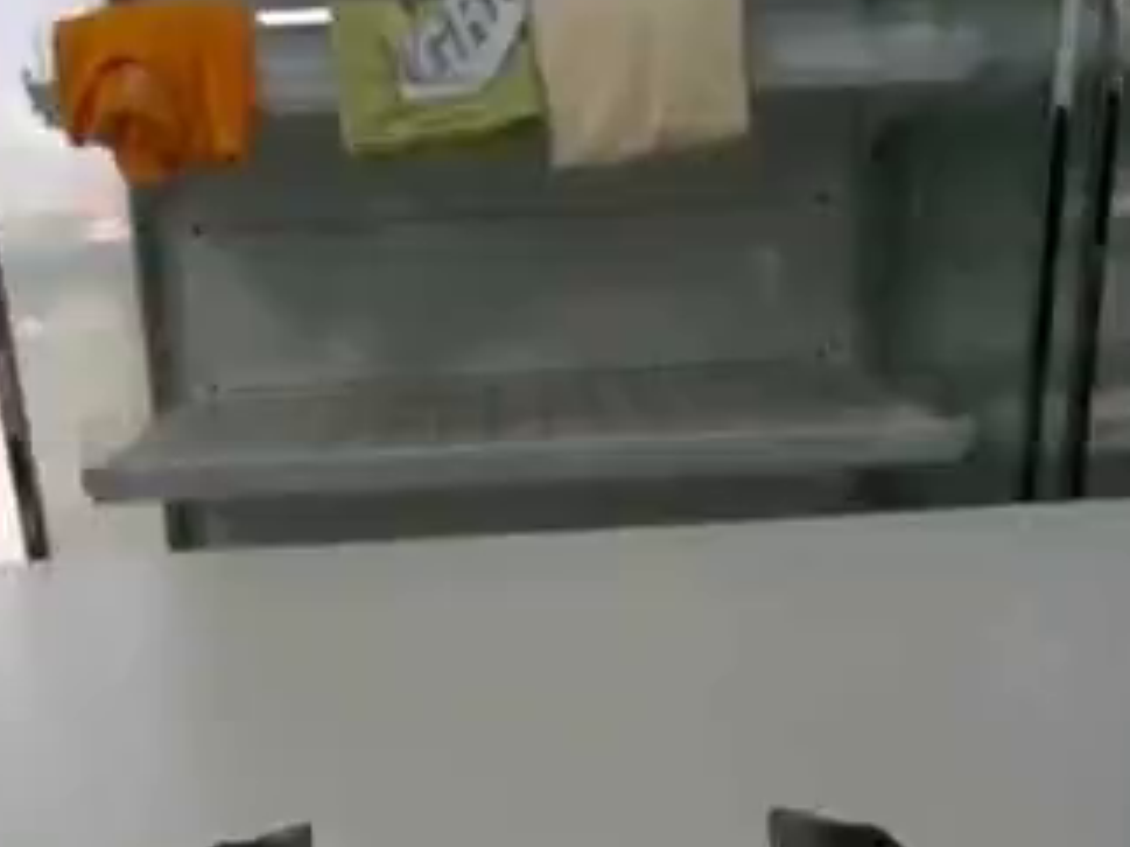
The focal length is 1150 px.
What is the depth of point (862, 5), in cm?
140.0
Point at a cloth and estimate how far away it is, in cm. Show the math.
Pixel: (641, 36)
Edge pixels: (543, 79), (744, 56)
Size in the image = √((744 - 543)² + (79 - 56)²) = 202 px
Actual size ≈ 18.8 cm
Distance = focal length · actual size / size in the image = 1150 · 18.8 / 202 = 107.0 cm
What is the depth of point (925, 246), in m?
1.306
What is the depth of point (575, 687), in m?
0.428
